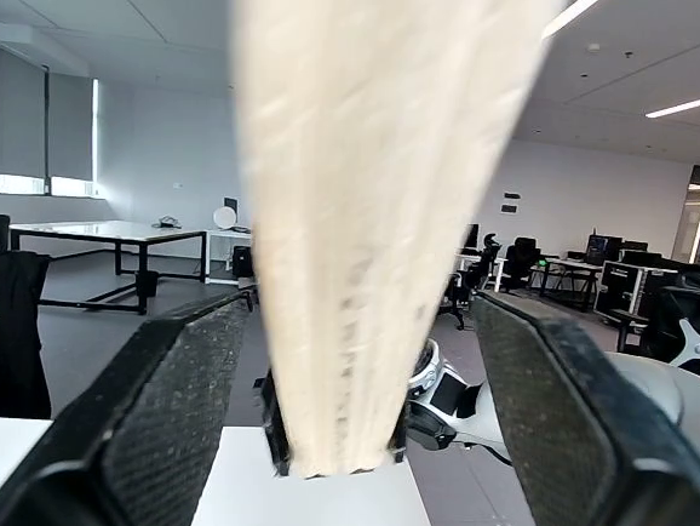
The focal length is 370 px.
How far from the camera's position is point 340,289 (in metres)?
0.083

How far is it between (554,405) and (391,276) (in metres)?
0.039

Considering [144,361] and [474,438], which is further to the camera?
[474,438]

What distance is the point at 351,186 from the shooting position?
0.071m

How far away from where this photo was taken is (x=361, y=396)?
0.103 metres

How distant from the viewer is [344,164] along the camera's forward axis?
2.73 inches

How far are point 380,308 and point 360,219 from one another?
0.025 meters

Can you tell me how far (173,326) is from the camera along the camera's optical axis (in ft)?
0.220

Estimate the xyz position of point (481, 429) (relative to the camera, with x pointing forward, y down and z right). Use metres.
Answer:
(0.329, 0.151, 0.119)

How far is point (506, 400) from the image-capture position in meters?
0.077

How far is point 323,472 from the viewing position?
124 millimetres

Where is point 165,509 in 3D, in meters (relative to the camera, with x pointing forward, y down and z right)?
(0.059, 0.040, -0.030)

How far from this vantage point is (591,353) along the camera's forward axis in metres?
0.062

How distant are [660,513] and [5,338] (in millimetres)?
1415

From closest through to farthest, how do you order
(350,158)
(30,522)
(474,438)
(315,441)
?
(30,522), (350,158), (315,441), (474,438)

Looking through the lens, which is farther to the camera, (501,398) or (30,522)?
(501,398)

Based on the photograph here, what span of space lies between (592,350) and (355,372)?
55mm

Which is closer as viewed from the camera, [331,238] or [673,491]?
[673,491]

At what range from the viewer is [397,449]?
0.434ft

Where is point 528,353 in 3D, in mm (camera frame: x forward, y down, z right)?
(69, 17, 34)

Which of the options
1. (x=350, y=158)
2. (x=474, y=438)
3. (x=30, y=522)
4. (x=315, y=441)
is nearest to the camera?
(x=30, y=522)

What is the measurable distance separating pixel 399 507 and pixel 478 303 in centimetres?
53.0

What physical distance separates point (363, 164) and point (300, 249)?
22 mm
